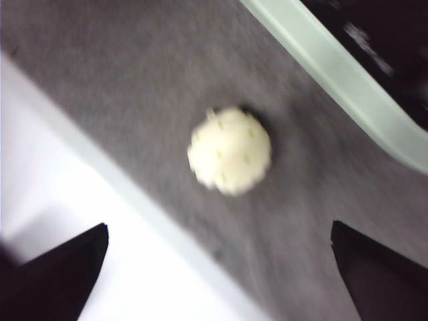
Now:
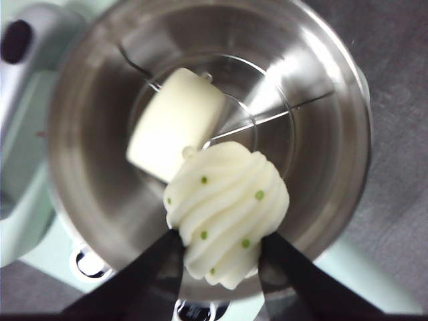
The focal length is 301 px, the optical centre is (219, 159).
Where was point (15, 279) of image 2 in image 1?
[113, 33]
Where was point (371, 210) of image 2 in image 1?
out of view
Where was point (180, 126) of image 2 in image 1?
out of view
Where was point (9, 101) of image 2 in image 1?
out of view
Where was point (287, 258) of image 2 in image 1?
on the gripper
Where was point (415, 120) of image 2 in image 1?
out of view
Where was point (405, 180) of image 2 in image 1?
out of view
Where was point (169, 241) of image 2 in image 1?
on the gripper
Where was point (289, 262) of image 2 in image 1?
on the gripper
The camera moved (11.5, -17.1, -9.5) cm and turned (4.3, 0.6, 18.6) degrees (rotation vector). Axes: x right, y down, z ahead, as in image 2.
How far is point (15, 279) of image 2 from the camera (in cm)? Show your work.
Match in image 1: (113, 33)
Lens distortion: small
With the camera's turn undone = (113, 33) rotated by (-4.3, -0.6, -18.6) degrees = (82, 98)
Shift in y = 98 - 279 = -181 px
Pixels from centre = 98 - 159 = -61 px
Depth = (focal length * move down - pixels from centre * move ahead) / shift = (301 * (-17.1) - (-61) * (-9.5)) / (-181) = (-5147.1 - 579.5) / (-181) = -5726.6 / (-181) = 31.6 cm
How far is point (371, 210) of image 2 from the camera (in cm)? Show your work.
Match in image 1: out of view, so can't triangulate
Depth by eye ~ 28.4 cm
